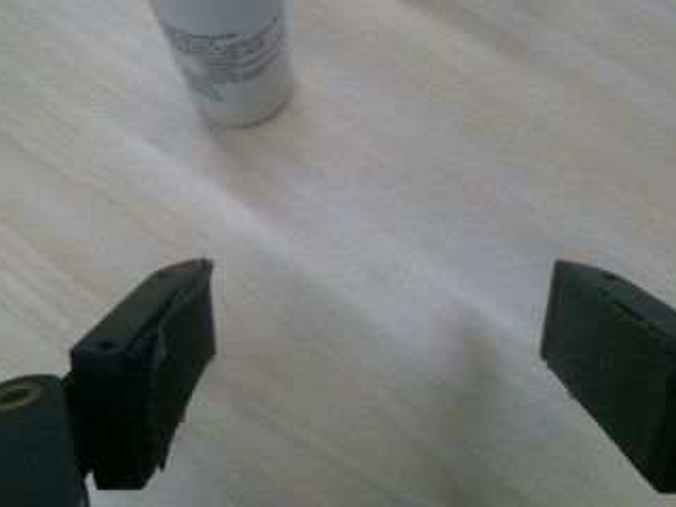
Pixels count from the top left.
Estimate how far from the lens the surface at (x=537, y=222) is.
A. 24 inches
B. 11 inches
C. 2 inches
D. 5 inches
D.
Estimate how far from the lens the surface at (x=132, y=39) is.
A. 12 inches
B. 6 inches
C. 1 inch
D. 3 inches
B.
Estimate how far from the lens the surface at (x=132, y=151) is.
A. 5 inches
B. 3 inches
A.
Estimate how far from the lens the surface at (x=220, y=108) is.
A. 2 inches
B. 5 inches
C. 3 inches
B.
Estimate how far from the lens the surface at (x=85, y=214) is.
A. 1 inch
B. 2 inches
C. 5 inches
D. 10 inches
C.
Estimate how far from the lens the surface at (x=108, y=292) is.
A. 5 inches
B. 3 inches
A.
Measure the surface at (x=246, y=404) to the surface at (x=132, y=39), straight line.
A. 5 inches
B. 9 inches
A.
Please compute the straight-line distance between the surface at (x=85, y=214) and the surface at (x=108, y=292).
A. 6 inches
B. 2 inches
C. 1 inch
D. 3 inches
C.
